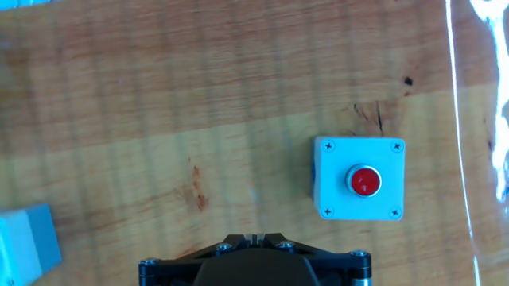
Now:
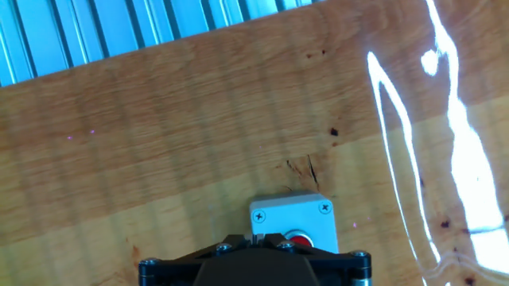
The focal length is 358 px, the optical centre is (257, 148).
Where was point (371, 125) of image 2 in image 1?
[448, 79]
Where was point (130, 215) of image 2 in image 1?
[196, 136]
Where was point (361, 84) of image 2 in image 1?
[445, 35]
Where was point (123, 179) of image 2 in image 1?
[193, 101]
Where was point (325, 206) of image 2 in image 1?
[397, 145]
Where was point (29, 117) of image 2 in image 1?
[112, 28]
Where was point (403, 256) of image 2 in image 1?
[458, 216]
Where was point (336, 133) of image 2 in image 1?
[411, 83]
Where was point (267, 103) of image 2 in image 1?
[344, 43]
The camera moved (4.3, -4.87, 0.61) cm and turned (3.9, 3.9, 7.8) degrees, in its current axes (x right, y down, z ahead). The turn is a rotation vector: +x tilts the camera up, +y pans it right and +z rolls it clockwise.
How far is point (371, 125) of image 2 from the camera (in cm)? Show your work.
In image 1: (448, 79)
Lens distortion: small
Corrected for the turn = (448, 79) rotated by (-3.9, -3.9, -7.8) degrees = (407, 83)
Parallax in y = 83 − 125 = -42 px
Pixels from centre = 83 − 148 = -65 px
Depth = (focal length × move down − pixels from centre × move ahead) / parallax = (358 × (-4.87) − (-65) × 0.61) / (-42) = (-1743.46 − (-39.65)) / (-42) = -1703.81 / (-42) = 40.6 cm
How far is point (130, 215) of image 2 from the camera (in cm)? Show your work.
In image 1: (196, 136)
Lens distortion: small
Corrected for the turn = (196, 136) rotated by (-3.9, -3.9, -7.8) degrees = (171, 171)
Parallax in y = 171 − 215 = -44 px
Pixels from centre = 171 − 148 = 23 px
Depth = (focal length × move down − pixels from centre × move ahead) / parallax = (358 × (-4.87) − 23 × 0.61) / (-44) = (-1743.46 − 14.03) / (-44) = -1757.49 / (-44) = 39.9 cm
